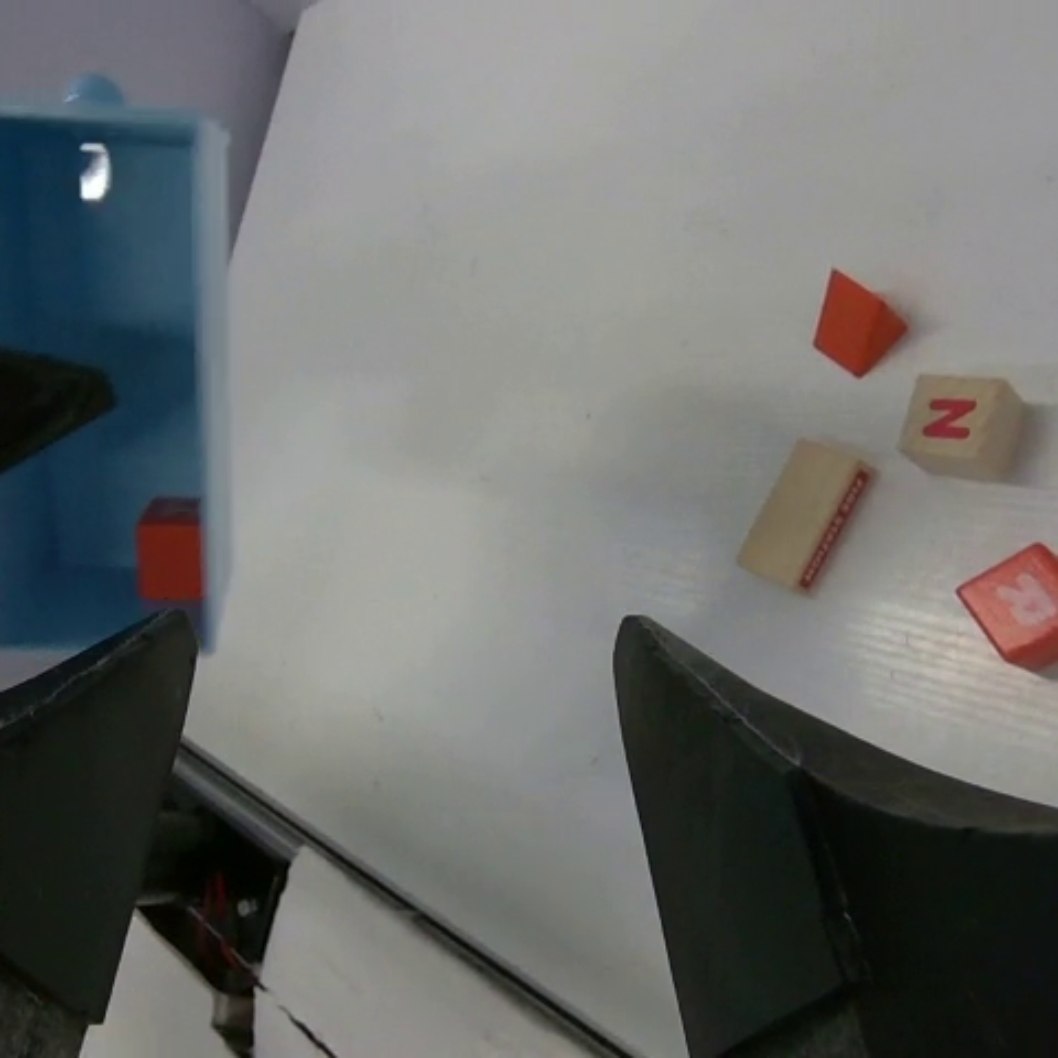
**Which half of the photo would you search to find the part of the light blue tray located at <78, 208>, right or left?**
Left

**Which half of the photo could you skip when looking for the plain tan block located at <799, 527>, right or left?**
Left

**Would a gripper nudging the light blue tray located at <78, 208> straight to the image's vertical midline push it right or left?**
Right

